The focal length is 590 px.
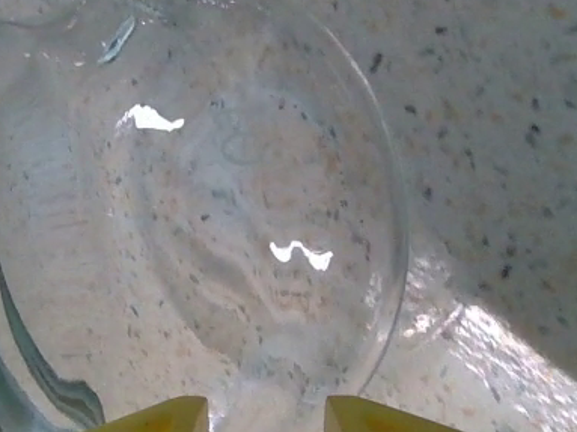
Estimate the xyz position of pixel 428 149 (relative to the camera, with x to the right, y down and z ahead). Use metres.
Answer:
(0.027, -0.013, 0.117)

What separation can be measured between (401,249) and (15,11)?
188mm

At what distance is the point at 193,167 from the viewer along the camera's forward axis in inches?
6.57

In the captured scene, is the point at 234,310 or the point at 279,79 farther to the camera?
the point at 234,310

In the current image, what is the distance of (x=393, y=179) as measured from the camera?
12.3 cm

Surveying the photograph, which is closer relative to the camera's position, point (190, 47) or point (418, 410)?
point (418, 410)

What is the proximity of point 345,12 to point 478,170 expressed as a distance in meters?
0.045

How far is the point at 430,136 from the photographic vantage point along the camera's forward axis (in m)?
0.117

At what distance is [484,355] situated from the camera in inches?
4.53

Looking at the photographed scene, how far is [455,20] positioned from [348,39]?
2.4 cm

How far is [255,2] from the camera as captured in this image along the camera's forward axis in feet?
0.468

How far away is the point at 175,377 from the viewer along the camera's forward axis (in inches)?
7.30

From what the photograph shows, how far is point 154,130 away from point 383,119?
0.081 metres

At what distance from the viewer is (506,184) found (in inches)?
4.24

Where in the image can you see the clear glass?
[226,216]

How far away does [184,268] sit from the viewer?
0.575 feet

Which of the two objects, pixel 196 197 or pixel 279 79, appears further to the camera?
pixel 196 197

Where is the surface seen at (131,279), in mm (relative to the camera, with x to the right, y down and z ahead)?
(-53, 21, 196)
